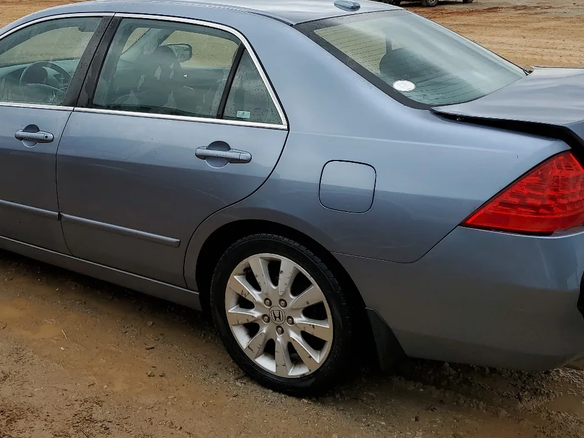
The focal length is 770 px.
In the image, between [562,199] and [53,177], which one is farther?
[53,177]

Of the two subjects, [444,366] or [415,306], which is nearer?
[415,306]

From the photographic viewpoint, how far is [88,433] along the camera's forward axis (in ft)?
9.99

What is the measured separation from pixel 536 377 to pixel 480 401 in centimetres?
35

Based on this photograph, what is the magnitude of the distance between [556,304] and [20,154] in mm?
2660

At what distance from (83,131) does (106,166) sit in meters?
0.25

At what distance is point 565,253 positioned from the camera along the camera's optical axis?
2.65 m

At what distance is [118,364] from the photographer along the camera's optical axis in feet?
11.7

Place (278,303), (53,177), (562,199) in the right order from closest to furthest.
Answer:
(562,199)
(278,303)
(53,177)

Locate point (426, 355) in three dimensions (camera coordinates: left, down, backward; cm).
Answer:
(-51, 51, -298)

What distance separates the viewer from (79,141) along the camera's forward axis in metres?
3.66

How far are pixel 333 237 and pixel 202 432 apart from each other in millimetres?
940

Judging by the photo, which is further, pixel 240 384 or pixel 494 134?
pixel 240 384

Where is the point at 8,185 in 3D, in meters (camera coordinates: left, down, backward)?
(1.50, -0.17, -3.98)

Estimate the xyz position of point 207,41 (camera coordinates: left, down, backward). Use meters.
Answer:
(0.39, -0.82, -3.52)

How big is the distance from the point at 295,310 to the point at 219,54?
3.94ft

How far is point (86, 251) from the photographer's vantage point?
3.81 meters

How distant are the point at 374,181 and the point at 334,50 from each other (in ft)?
2.25

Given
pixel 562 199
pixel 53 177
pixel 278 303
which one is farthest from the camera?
pixel 53 177

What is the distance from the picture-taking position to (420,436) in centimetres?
309

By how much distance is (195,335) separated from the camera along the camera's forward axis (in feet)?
12.7

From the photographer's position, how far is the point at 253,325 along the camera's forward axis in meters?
3.37

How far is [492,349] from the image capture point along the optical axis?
2.83 meters
